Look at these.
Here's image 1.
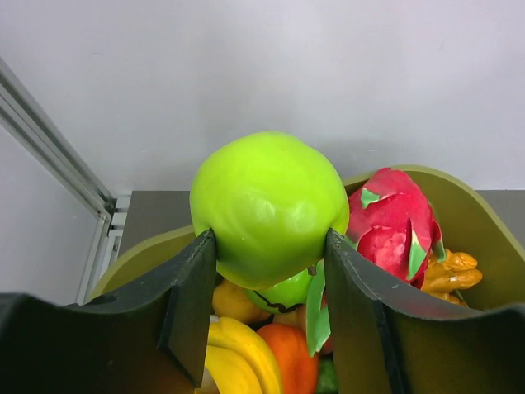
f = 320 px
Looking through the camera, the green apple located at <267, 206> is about 0.129 m away.
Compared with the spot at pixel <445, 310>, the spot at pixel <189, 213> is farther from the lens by 0.432 m.
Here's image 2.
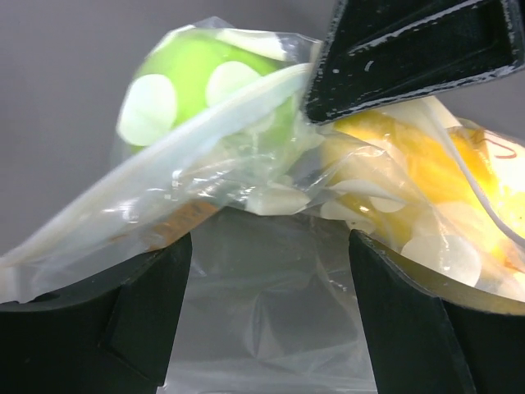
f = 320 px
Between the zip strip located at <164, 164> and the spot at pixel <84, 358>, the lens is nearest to the spot at pixel <84, 358>.
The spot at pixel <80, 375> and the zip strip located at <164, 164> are 0.071 m apart.
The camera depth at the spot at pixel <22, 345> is 0.053 m.
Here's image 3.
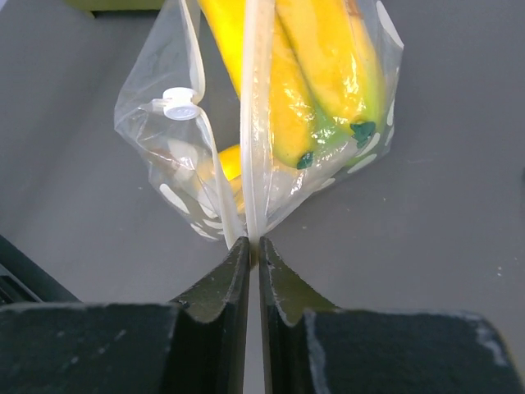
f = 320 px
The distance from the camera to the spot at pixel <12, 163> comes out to 0.431 m.
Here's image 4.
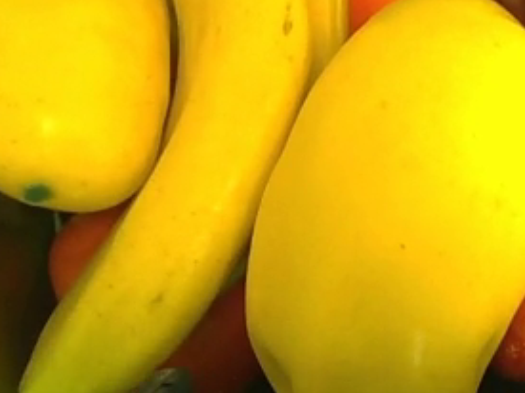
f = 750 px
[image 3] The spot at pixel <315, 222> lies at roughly 0.317 m from the camera.
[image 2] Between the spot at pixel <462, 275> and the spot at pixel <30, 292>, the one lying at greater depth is the spot at pixel <30, 292>.
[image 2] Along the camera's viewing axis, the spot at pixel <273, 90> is 0.124 m out.
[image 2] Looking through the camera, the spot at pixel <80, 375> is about 0.068 m away.
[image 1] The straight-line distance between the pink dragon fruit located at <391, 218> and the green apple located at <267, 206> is 0.168 m.
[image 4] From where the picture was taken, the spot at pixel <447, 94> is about 0.155 m away.
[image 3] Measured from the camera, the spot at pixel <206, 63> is 0.388 m away.
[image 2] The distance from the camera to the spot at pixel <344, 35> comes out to 0.115 m.
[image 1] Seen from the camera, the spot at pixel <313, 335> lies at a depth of 0.254 m.
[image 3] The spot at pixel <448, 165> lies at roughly 0.297 m from the camera.
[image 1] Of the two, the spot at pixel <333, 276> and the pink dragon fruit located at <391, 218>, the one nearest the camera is the spot at pixel <333, 276>.
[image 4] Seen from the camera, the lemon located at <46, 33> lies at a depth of 0.198 m.
